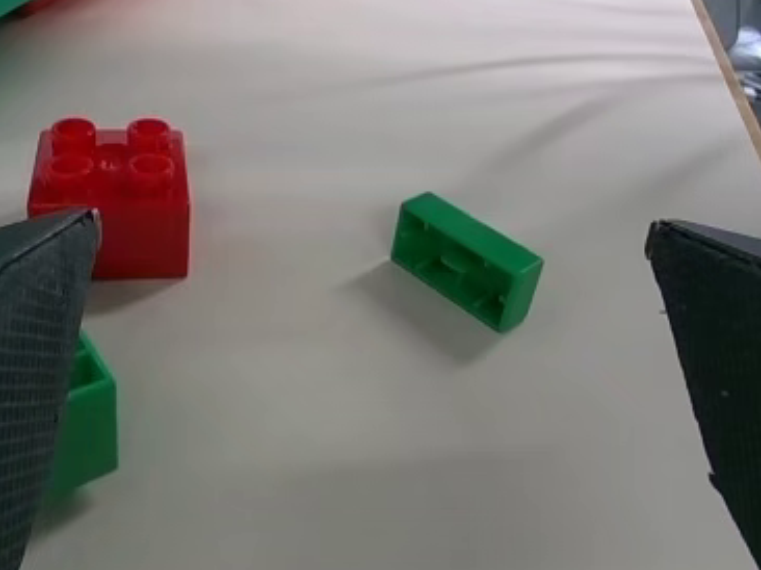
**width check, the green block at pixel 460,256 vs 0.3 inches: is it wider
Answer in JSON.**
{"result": true}

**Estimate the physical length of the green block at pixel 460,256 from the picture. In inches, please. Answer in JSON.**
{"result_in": 1.4}

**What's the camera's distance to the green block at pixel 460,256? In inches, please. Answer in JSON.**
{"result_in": 7.3}

